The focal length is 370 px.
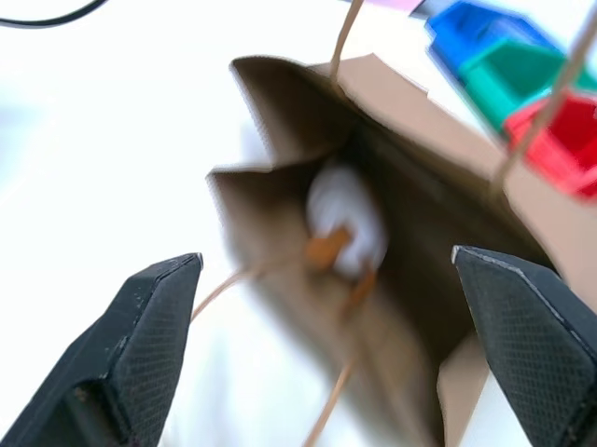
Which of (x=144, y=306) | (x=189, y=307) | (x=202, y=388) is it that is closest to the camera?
(x=144, y=306)

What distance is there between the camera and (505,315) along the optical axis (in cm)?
7.8

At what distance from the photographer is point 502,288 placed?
0.08 meters

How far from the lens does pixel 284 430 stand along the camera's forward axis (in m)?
0.19

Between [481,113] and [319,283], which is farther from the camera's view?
[481,113]

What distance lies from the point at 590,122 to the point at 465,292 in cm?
55.7

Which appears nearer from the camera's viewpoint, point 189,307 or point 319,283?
point 189,307

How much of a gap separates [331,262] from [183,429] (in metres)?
0.12

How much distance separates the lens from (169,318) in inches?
3.04

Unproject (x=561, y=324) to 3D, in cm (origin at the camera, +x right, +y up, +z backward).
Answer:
(4.5, -1.7, -6.1)

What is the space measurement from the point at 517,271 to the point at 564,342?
0.02 m

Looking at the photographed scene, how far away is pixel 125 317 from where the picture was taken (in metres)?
0.07

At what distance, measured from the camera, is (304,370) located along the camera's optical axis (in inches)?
8.48

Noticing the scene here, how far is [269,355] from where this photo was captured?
214 millimetres

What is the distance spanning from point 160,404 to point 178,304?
0.81 inches

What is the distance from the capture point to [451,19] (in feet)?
1.98

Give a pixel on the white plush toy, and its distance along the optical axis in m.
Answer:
(344, 219), 0.240 m

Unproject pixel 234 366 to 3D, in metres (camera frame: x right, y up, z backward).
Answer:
(-0.033, -0.080, -0.206)
